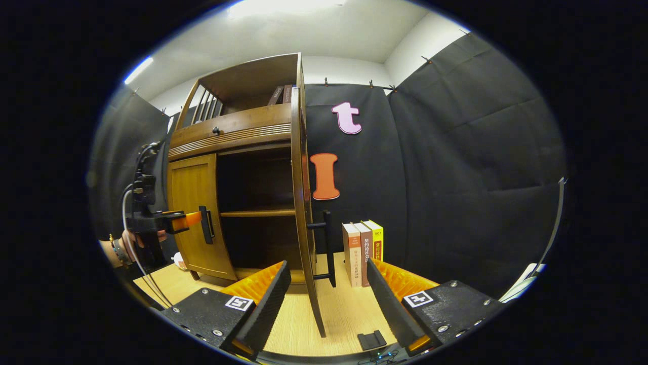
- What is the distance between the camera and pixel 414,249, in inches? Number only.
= 38.8
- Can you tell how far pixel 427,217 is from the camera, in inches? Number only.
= 35.7
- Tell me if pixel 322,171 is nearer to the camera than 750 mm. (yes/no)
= No
